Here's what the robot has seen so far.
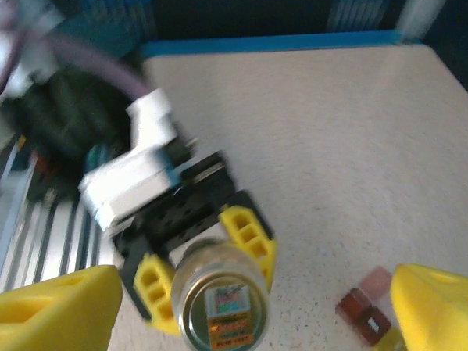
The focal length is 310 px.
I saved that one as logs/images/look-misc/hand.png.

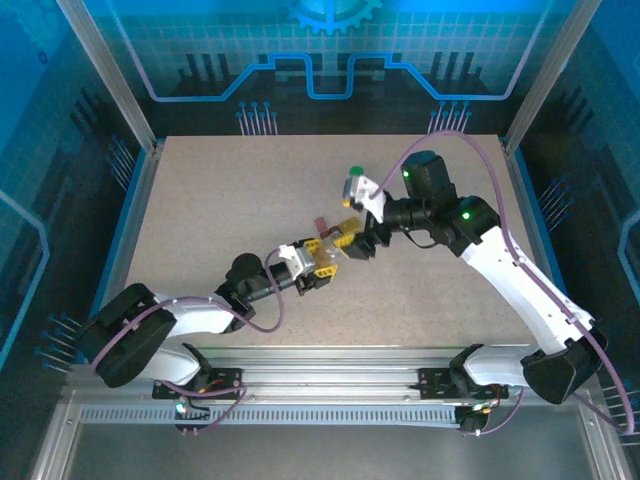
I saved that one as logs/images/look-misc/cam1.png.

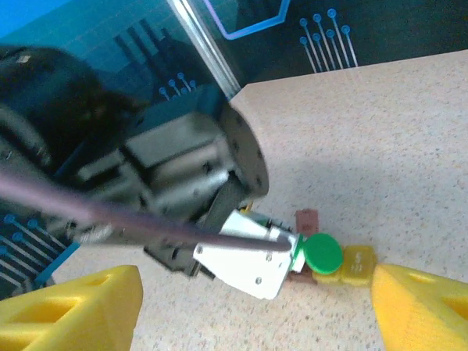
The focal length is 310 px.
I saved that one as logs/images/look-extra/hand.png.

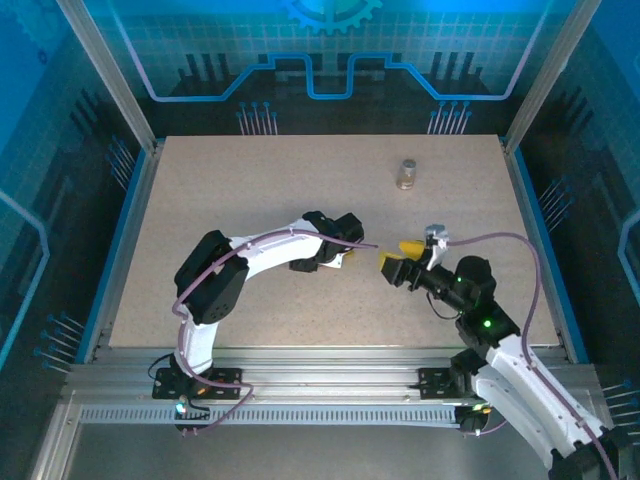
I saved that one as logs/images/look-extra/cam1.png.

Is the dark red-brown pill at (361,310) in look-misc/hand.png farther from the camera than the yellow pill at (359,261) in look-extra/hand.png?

yep

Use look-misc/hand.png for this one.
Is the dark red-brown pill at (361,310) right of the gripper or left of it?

right

